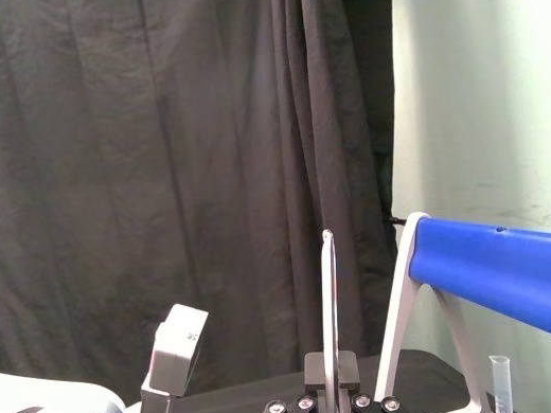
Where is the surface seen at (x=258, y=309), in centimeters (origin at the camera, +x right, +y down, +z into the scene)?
(-4.6, 27.9, 112.6)

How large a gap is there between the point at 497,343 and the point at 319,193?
564mm

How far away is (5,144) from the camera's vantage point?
118.1cm

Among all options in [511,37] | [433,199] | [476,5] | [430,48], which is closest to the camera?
[511,37]

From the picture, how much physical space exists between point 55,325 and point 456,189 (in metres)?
1.15

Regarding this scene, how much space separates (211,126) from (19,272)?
67.1 centimetres

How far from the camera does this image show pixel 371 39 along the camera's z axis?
1097 mm

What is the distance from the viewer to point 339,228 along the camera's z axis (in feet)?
2.79

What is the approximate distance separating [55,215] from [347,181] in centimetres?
82.1

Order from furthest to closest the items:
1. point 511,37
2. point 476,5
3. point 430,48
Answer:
1. point 430,48
2. point 476,5
3. point 511,37

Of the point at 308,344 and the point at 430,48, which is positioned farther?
the point at 430,48

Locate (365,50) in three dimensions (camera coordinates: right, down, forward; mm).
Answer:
(237, -413, 1092)

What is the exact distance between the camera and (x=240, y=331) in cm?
115.7

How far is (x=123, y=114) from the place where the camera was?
115.3 cm

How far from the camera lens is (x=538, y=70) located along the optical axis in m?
0.73

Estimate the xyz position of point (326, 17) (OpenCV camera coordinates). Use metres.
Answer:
(0.106, -0.390, 0.858)

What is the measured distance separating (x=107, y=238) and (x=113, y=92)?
0.40 meters

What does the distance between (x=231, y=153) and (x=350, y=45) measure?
1.407 ft

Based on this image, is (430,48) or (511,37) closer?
(511,37)

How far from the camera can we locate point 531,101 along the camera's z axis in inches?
29.80

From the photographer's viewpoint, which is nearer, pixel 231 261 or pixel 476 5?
pixel 476 5

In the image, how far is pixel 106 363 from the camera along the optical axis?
119.2 centimetres

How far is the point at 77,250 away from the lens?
1.18 m
